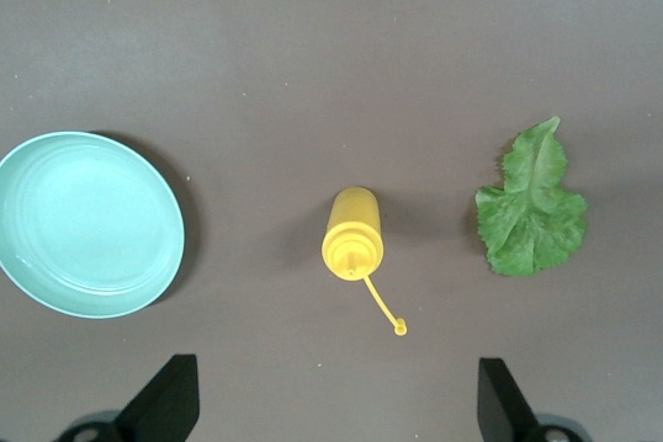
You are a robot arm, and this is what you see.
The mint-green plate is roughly 7.8 inches across.
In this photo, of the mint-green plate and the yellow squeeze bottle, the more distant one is the mint-green plate.
